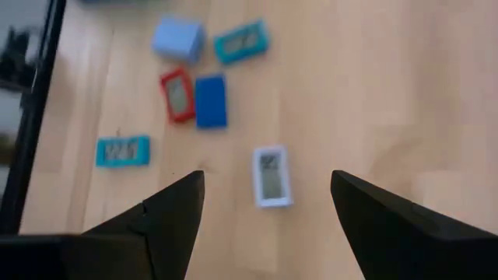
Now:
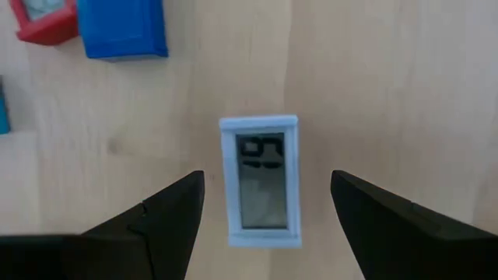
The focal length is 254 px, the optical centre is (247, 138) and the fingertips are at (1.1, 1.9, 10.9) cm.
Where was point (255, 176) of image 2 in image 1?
[268, 173]
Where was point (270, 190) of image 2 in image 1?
[274, 179]
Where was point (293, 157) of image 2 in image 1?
[283, 164]
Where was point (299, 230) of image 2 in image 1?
[289, 198]
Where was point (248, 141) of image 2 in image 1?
[265, 156]
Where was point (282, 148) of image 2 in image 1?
[278, 160]
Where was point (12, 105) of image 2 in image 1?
[151, 150]
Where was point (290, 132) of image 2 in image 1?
[282, 153]
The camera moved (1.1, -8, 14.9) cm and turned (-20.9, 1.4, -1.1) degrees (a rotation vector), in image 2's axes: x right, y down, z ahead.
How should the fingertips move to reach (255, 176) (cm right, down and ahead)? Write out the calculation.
Same point in image 1: (268, 173)
Lens distortion: small
Without the rotation = (268, 173) rotated by (20.9, -1.4, 1.1) degrees = (262, 79)
Shift in y = 79 - 176 = -97 px
Pixels from centre = 79 - 138 = -59 px
Depth = (focal length · move down - pixels from centre · move ahead) / shift = (254 · (-8) - (-59) · 14.9) / (-97) = (-2032 - (-879.1)) / (-97) = -1152.9 / (-97) = 11.9 cm
Right of the camera = (x - centre x) · depth / focal length = (255 - 247) · 11.9 / 254 = 0.4 cm
Down from the camera = (y - centre y) · depth / focal length = (176 - 138) · 11.9 / 254 = 1.8 cm
From the fingertips = (right, down, depth) - fingertips = (0.4, 1.8, 11.9) - (1.1, 1.9, 10.9) = (-0.7, -0.1, 1.0) cm
Would closing now pinch that exact spot? maybe
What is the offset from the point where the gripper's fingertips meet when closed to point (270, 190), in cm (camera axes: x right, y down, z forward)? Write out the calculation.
Same point in image 1: (274, 179)
Lens distortion: small
Without the rotation = (274, 179) rotated by (20.9, -1.4, 1.1) degrees = (268, 86)
Shift in y = 86 - 190 = -104 px
Pixels from centre = 86 - 138 = -52 px
Depth = (focal length · move down - pixels from centre · move ahead) / shift = (254 · (-8) - (-52) · 14.9) / (-104) = (-2032 - (-774.8)) / (-104) = -1257.2 / (-104) = 12.1 cm
Right of the camera = (x - centre x) · depth / focal length = (270 - 247) · 12.1 / 254 = 1.1 cm
Down from the camera = (y - centre y) · depth / focal length = (190 - 138) · 12.1 / 254 = 2.5 cm
From the fingertips = (right, down, depth) - fingertips = (1.1, 2.5, 12.1) - (1.1, 1.9, 10.9) = (0.0, 0.6, 1.2) cm
Would closing now pinch that exact spot? maybe
